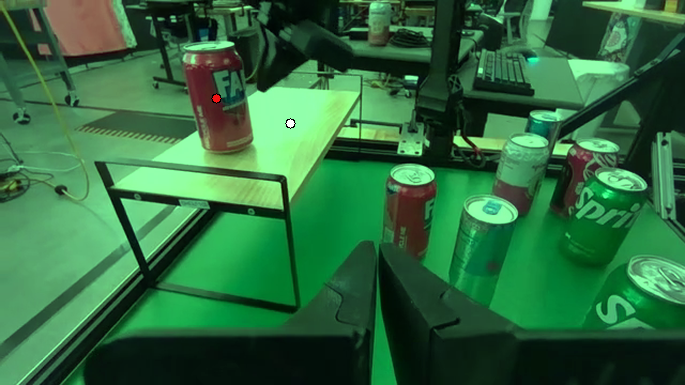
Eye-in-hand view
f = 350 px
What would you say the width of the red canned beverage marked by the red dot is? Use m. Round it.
0.06 m
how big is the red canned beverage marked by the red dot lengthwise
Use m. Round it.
0.12 m
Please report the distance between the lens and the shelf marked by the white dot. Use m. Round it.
0.52 m
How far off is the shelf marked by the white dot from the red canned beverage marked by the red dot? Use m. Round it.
0.15 m
